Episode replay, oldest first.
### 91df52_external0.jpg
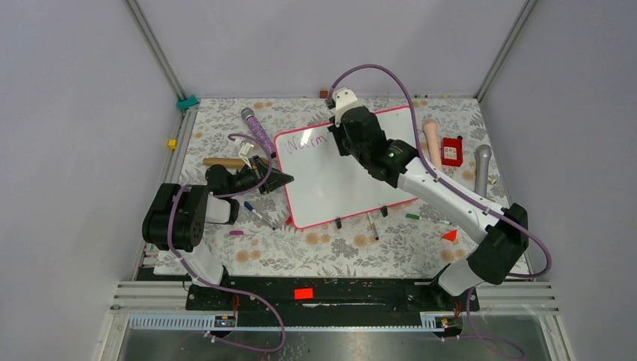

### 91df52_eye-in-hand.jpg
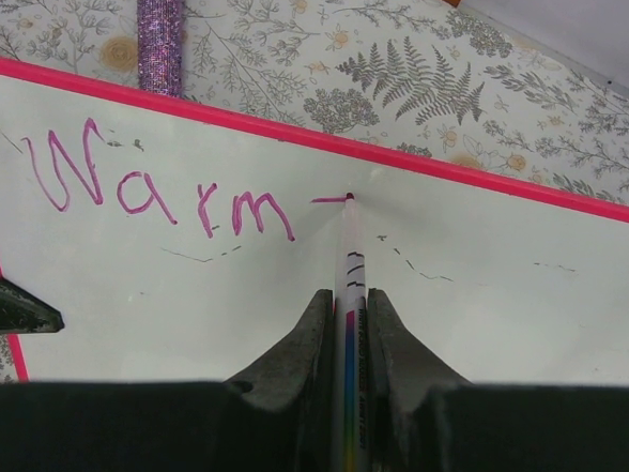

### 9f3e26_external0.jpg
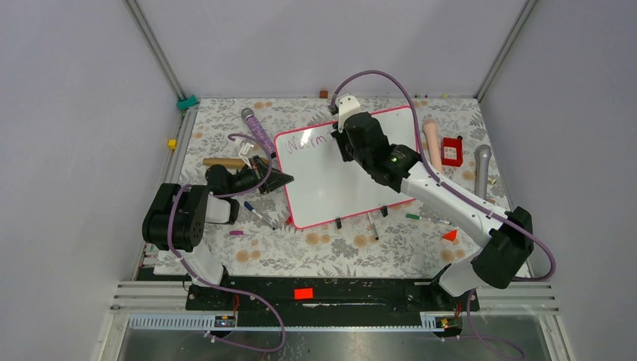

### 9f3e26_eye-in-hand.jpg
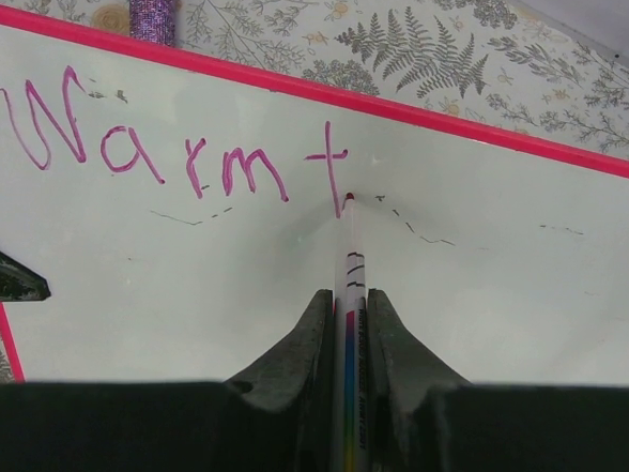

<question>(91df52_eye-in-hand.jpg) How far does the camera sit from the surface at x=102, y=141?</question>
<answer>About 20.7 cm</answer>
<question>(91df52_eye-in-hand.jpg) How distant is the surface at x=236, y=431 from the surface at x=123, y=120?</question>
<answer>About 19.2 cm</answer>
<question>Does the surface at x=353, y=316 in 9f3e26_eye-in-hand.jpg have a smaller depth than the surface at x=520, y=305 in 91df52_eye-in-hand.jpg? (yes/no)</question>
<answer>Yes</answer>
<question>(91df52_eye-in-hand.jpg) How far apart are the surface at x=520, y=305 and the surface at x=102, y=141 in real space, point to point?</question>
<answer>About 20.5 cm</answer>
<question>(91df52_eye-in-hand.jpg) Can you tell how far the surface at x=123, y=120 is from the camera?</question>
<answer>About 19.9 cm</answer>
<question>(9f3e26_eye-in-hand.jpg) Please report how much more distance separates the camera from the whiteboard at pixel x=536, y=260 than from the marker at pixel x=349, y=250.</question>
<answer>About 3.5 cm</answer>
